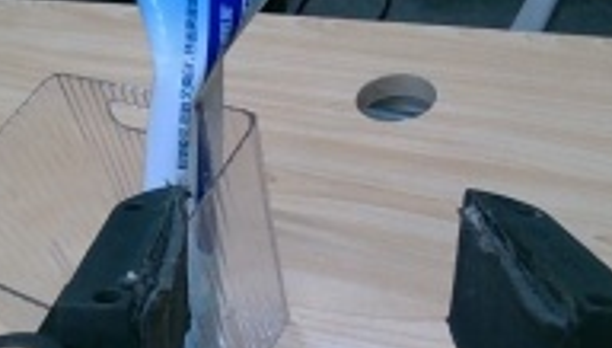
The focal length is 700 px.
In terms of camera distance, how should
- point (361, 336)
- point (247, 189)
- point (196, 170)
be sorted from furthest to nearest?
point (361, 336), point (247, 189), point (196, 170)

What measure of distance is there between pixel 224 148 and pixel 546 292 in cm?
18.4

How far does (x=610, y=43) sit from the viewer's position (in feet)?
1.478

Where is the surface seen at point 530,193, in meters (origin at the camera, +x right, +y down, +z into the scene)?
(0.115, 0.011, 0.364)

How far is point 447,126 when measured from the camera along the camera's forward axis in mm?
414

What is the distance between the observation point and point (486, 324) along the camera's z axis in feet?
0.305

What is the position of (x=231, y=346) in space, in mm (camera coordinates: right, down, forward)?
(-31, 71, 278)

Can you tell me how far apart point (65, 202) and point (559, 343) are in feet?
0.929

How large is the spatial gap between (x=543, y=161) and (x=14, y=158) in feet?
0.876

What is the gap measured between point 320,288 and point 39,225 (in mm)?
135

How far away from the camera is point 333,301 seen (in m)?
0.330

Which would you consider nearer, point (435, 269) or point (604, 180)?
point (435, 269)

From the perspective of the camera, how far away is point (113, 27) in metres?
0.575

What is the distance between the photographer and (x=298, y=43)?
0.507m

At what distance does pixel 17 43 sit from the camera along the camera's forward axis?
57.9cm

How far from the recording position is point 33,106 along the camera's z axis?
29.3 cm

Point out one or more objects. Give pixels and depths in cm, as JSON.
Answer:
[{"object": "tube", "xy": [199, 14], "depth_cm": 21.2}, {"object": "box", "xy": [52, 180], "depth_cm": 30.9}]

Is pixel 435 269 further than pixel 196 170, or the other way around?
pixel 435 269
